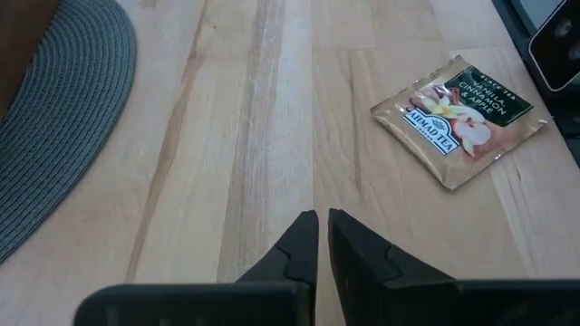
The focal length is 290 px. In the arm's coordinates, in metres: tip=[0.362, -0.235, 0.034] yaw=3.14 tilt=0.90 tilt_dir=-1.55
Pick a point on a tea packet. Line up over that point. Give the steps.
Tea packet: pixel (458, 118)
Going straight down, the gripper lands at: (316, 245)
Offset right in the image ≈ 0.082 m
Offset up in the image ≈ 0.066 m
Image right, in the arm's axes = (cos(yaw), sin(yaw)) = (cos(3.14), sin(3.14)) = (-1.000, 0.002)
Image up, in the arm's axes = (-sin(yaw), cos(yaw)) = (-0.002, -1.000)
Move = offset right * image right + offset up * image up = 0.082 * (-1.000, 0.002) + 0.066 * (-0.002, -1.000) = (-0.082, -0.066) m
Target = tip + move = (0.362, -0.235) + (-0.082, -0.066) = (0.280, -0.301) m
Distance to move = sqrt((-0.082)^2 + (-0.066)^2) = 0.105 m
Lined up before moving (within 0.02 m)? 0.105 >= 0.02, so no
